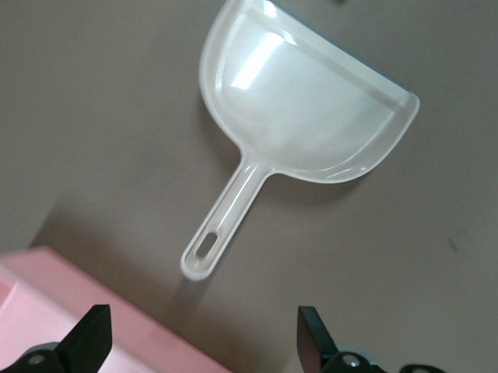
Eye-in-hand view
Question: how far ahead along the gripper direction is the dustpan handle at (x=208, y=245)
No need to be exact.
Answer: 0.21 m

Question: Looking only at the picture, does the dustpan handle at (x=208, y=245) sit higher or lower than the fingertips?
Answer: higher

